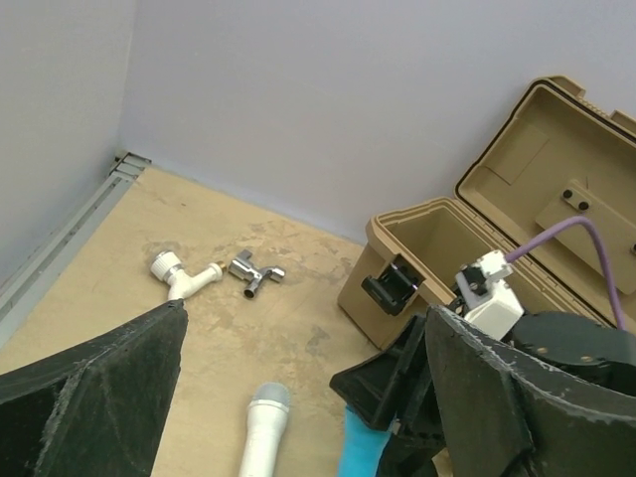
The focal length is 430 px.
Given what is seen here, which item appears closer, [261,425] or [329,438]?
[261,425]

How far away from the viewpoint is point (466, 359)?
105 millimetres

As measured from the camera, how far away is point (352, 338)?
652 mm

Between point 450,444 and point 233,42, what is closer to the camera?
point 450,444

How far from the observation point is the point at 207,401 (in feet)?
1.617

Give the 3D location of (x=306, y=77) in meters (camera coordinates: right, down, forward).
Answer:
(-0.018, -0.258, 0.683)

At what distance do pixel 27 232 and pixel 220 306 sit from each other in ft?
0.886

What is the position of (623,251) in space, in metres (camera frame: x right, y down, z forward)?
(0.445, 0.019, 0.604)

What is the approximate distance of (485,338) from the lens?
0.355 ft

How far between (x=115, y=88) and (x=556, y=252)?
2.463 feet

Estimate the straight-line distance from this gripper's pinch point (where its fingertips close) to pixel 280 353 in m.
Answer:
0.456

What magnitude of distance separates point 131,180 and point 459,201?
567 mm

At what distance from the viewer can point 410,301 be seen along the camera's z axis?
0.554 metres

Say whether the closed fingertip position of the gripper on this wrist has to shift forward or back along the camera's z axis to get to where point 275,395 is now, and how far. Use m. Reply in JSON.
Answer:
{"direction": "forward", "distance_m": 0.331}

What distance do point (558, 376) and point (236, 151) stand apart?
74.1cm

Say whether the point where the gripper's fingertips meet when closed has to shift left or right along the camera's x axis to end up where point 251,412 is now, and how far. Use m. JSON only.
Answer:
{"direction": "left", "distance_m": 0.069}

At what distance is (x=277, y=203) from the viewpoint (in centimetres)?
82.4

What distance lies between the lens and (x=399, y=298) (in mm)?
532

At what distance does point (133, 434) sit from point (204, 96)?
691 millimetres

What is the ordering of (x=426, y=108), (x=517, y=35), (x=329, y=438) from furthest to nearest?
(x=426, y=108) > (x=517, y=35) > (x=329, y=438)

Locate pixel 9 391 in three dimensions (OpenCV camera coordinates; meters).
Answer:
(-0.053, 0.026, 0.073)

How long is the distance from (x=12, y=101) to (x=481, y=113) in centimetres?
63.5

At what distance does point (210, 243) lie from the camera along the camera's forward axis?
2.242ft

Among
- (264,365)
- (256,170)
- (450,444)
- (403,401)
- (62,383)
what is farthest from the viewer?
(256,170)

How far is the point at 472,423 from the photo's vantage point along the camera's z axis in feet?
0.327

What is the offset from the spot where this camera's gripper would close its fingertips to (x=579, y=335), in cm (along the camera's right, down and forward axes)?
(15.7, 3.1, 9.5)

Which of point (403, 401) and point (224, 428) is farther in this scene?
point (224, 428)
